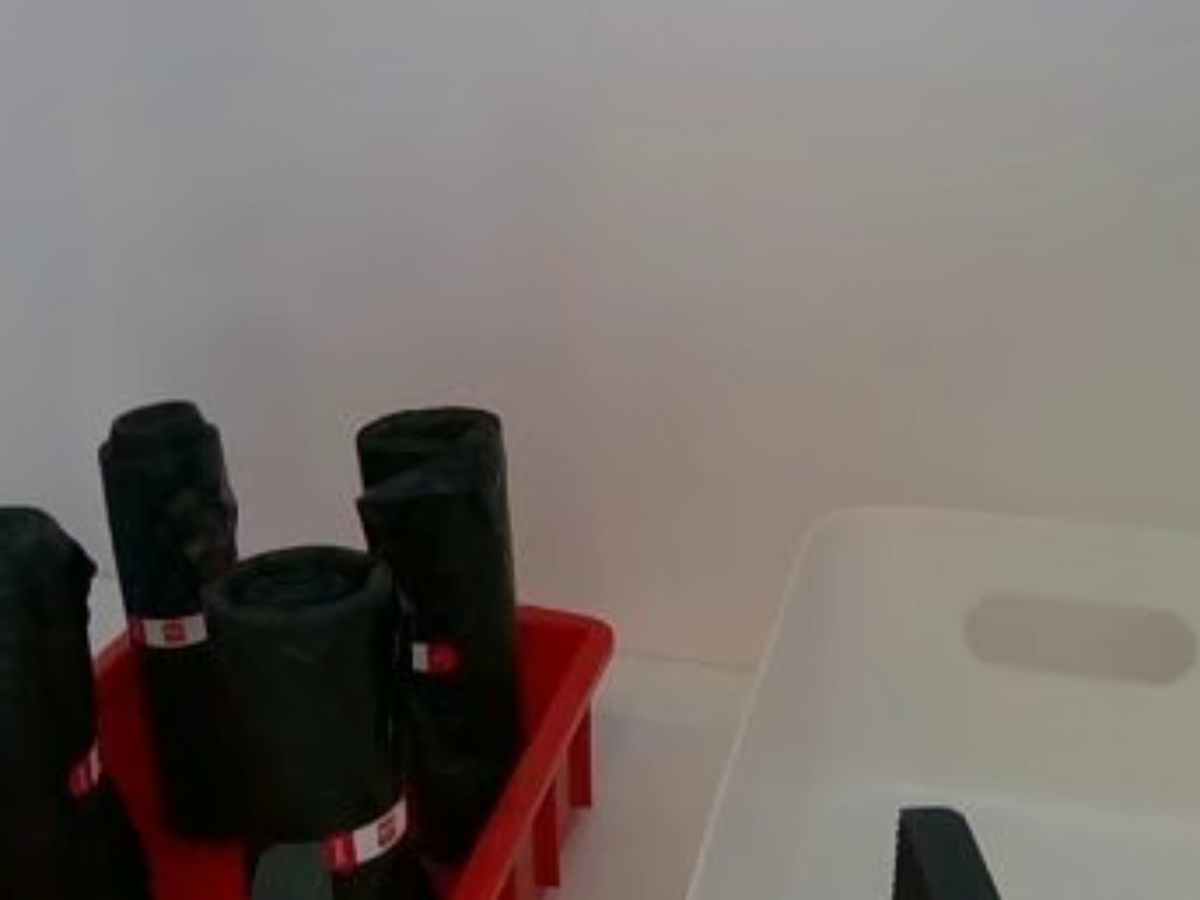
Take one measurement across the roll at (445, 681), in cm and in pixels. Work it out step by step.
Real size ~ 15.5 cm
Edge pixels: (426, 412), (459, 859)
Size in pixels = sqrt((459 - 426)**2 + (859 - 412)**2) = 448 px
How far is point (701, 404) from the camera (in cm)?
57.5
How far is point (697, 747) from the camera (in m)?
0.565
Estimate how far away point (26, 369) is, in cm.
66.3
